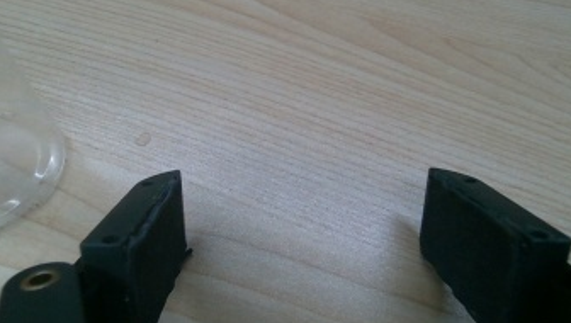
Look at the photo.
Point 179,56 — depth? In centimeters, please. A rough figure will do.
Maybe 14 centimeters.
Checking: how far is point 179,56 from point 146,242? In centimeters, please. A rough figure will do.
Looks like 10 centimeters.
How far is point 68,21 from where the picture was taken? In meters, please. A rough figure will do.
0.15 meters or so.
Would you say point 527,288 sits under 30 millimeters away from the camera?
No.
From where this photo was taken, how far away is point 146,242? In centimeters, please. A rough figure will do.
Roughly 6 centimeters.
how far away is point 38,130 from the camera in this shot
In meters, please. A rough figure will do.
0.12 meters or so.
